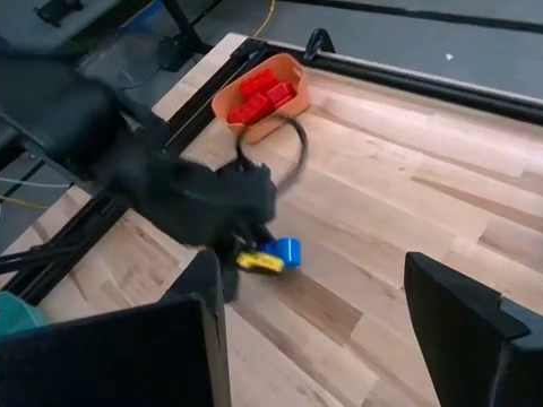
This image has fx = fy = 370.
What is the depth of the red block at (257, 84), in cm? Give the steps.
Physical size ≈ 6.1 cm
Edges: (242, 92), (274, 76)
Size in the image = sqrt((274 - 242)^2 + (92 - 76)^2) = 36 px
Distance from the camera = focal length * physical size / size in the image = 370 * 6.1 / 36 = 62.7 cm
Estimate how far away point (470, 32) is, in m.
1.907
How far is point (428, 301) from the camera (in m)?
0.089
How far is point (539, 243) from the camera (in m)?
0.390
